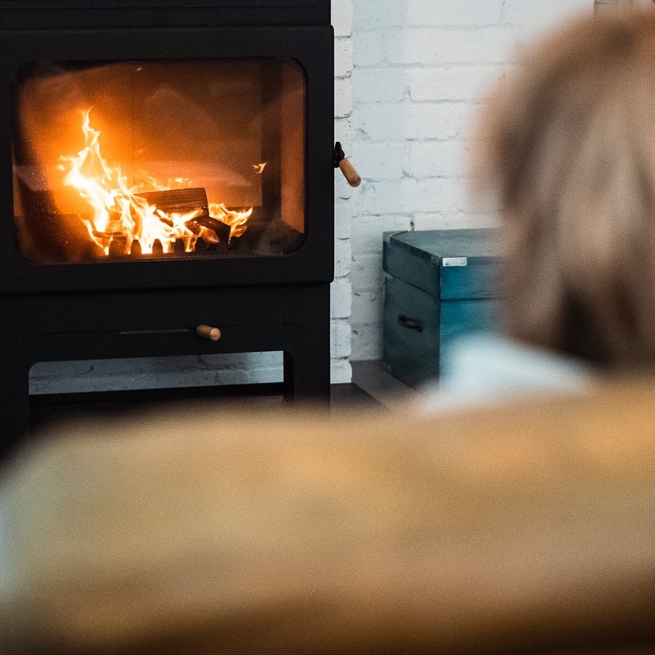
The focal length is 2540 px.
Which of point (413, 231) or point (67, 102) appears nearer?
point (67, 102)

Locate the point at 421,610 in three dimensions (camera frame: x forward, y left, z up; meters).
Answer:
(0.98, -0.04, -0.11)

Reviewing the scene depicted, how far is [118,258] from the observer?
4891mm

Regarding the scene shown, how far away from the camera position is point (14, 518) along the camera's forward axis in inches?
38.5

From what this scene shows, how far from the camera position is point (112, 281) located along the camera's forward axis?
4852 mm

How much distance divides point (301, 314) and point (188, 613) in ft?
13.4

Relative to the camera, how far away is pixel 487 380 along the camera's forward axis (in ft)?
4.29

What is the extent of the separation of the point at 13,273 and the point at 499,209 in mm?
3402

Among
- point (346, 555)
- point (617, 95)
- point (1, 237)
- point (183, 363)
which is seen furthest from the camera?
point (183, 363)

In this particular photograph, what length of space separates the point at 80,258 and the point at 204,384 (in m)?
0.89

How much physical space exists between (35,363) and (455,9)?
1.52 metres

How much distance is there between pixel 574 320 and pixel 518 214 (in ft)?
0.25

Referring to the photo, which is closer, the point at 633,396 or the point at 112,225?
the point at 633,396

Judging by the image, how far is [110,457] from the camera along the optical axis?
1.00m

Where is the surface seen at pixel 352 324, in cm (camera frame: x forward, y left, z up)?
(624, -6, 1)

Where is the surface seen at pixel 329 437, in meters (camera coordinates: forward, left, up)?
(1.03, 0.00, -0.04)

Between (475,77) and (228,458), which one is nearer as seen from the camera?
(228,458)

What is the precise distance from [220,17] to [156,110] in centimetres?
30

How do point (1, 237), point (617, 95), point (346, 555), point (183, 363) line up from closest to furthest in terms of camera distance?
point (346, 555) < point (617, 95) < point (1, 237) < point (183, 363)

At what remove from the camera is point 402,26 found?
6.01 m

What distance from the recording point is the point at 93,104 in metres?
4.93

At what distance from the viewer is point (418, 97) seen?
6059mm

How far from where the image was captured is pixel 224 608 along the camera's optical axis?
95cm
